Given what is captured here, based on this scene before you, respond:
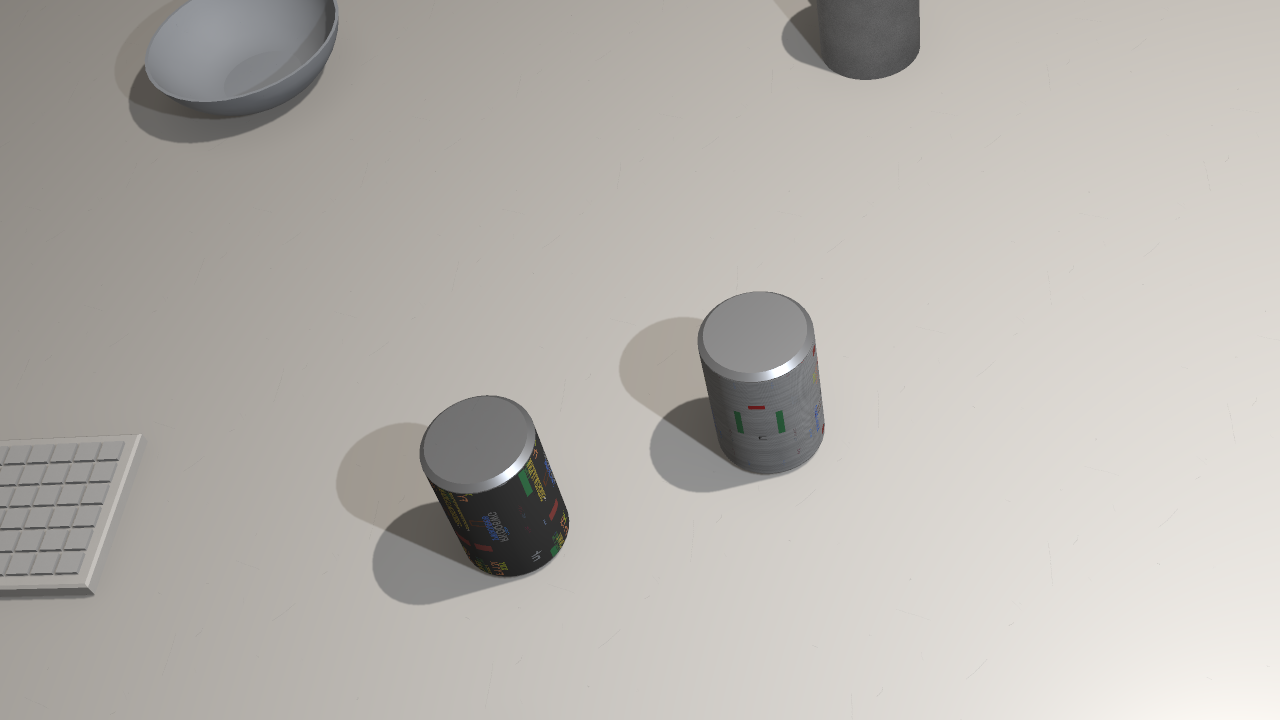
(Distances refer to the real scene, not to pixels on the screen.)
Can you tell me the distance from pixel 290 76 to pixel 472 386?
37.1cm

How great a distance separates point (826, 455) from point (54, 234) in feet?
2.360

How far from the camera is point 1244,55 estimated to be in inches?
43.86

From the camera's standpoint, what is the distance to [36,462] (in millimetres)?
1040

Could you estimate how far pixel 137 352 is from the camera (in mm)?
1117

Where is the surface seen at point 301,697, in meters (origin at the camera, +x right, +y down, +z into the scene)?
(-0.218, 0.217, 0.898)

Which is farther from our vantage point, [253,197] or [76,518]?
[253,197]

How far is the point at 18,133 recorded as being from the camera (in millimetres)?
1325

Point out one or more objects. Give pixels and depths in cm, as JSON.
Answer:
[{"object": "can", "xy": [495, 485], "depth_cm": 84.4}]

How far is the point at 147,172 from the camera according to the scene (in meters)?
1.256

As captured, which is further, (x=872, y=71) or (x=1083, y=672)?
(x=872, y=71)

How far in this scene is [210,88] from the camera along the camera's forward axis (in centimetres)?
130.8

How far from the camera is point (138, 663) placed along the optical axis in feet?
3.066

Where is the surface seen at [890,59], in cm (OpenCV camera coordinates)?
(20.7, -24.9, 115.6)

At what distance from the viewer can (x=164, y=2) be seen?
1.422 metres

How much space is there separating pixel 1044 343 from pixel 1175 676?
256 mm

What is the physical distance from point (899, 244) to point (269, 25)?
66.4 centimetres
